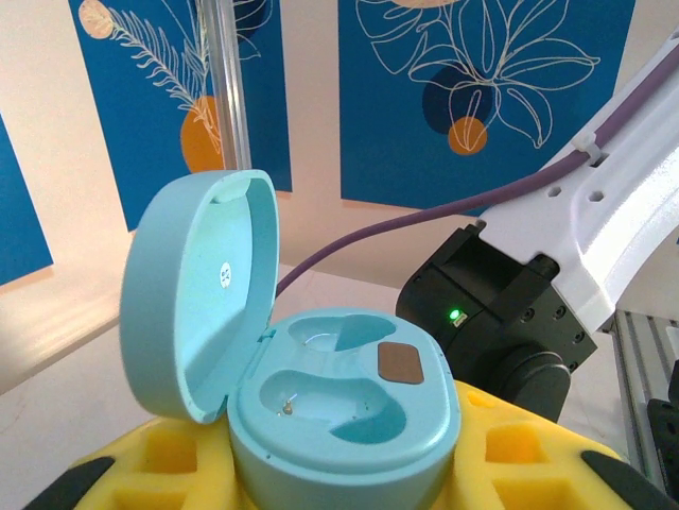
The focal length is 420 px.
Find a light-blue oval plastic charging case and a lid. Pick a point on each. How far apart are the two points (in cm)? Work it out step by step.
Light-blue oval plastic charging case: at (337, 397), depth ≈ 8.0 cm
Lid: at (196, 305), depth ≈ 8.8 cm
Gap across the image ≈ 3.4 cm
Depth gap = 8.8 - 8.0 = 0.8 cm
Distance = sqrt(gap across the image^2 + depth gap^2) = sqrt(3.4^2 + 0.8^2) = 3.5 cm
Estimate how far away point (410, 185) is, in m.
0.744
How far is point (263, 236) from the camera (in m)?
0.115
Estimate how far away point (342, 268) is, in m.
0.880
